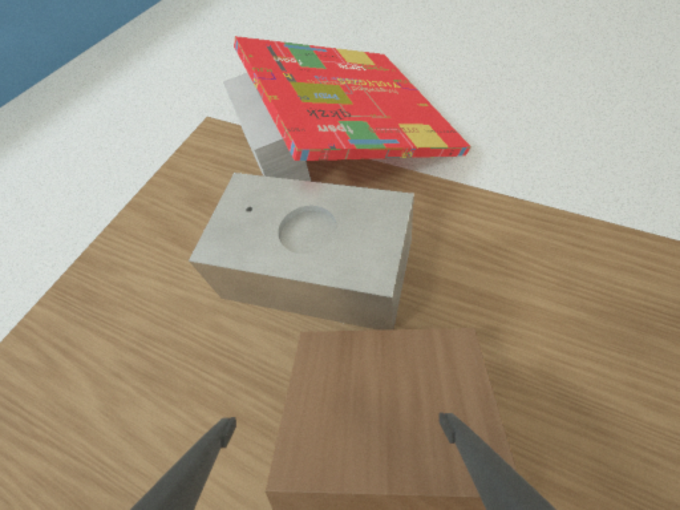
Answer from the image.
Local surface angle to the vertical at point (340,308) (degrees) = 0
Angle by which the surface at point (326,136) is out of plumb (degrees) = 65
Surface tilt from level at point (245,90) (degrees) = 0
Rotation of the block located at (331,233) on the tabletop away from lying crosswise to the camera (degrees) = 15
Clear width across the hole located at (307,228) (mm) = 42
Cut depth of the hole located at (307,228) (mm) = 6
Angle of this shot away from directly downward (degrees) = 33
